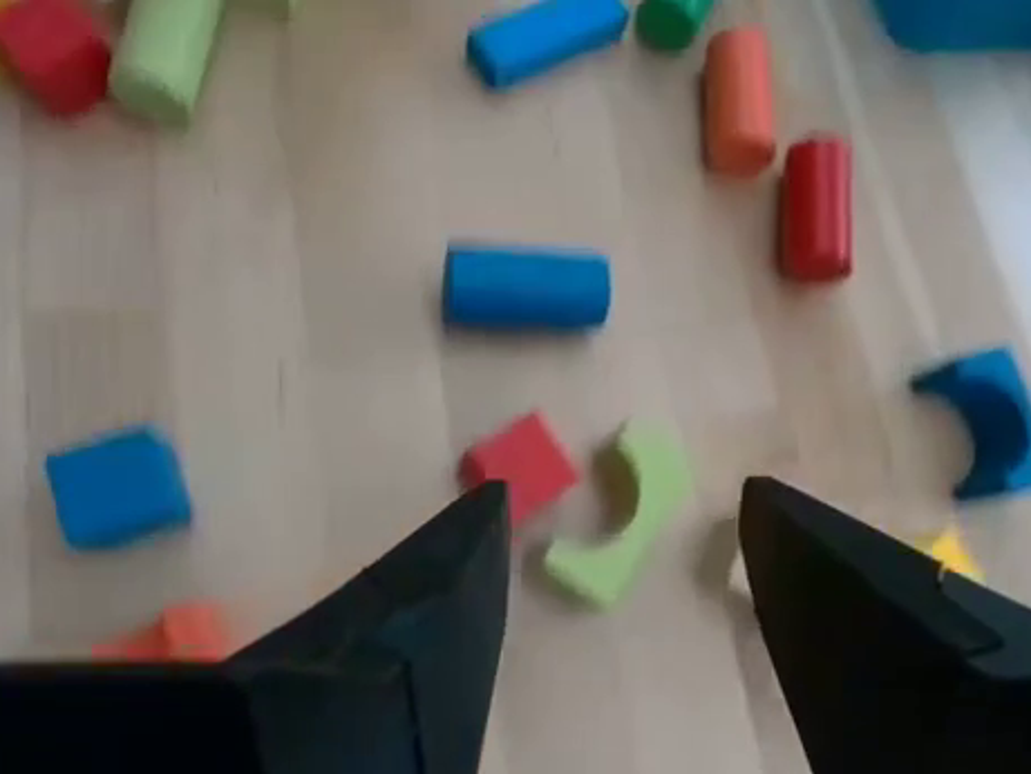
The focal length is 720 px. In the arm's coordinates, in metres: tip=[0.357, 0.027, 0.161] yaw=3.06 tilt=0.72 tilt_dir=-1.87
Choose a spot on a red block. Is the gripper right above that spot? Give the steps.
Red block: at (519, 457)
Spot straight below the gripper: (502, 605)
Offset right in the picture ≈ 0.001 m
Offset up in the picture ≈ 0.047 m
Picture right, in the arm's axes = (cos(yaw), sin(yaw)) = (cos(3.06), sin(3.06)) = (-0.997, 0.082)
Picture up, in the arm's axes = (-sin(yaw), cos(yaw)) = (-0.082, -0.997)
Move = offset right × picture right + offset up × picture up = 0.001 × (-0.997, 0.082) + 0.047 × (-0.082, -0.997) = (-0.005, -0.047) m
Goal = tip + move = (0.357, 0.027) + (-0.005, -0.047) = (0.352, -0.020) m
Length of the move = √((-0.005)² + (-0.047)²) = 0.047 m
Lined up (within 0.02 m)? 0.047 ≥ 0.02, so no
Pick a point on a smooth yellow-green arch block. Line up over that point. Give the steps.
Smooth yellow-green arch block: at (593, 569)
Spot straight below the gripper: (502, 605)
Offset right in the picture ≈ 0.027 m
Offset up in the picture ≈ 0.010 m
Picture right, in the arm's axes = (cos(yaw), sin(yaw)) = (cos(3.06), sin(3.06)) = (-0.997, 0.082)
Picture up, in the arm's axes = (-sin(yaw), cos(yaw)) = (-0.082, -0.997)
Move = offset right × picture right + offset up × picture up = 0.027 × (-0.997, 0.082) + 0.010 × (-0.082, -0.997) = (-0.028, -0.008) m
Goal = tip + move = (0.357, 0.027) + (-0.028, -0.008) = (0.329, 0.019) m
Length of the move = √((-0.028)² + (-0.008)²) = 0.029 m
Lined up to begin with (within 0.02 m)? 0.029 ≥ 0.02, so no
